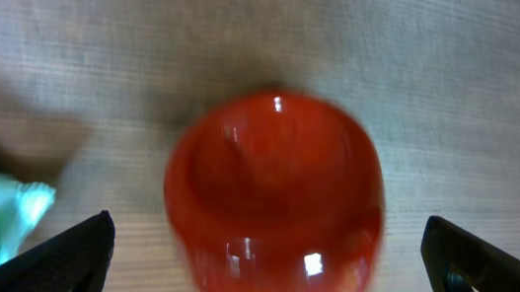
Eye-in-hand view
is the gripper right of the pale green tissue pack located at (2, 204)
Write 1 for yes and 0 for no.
1
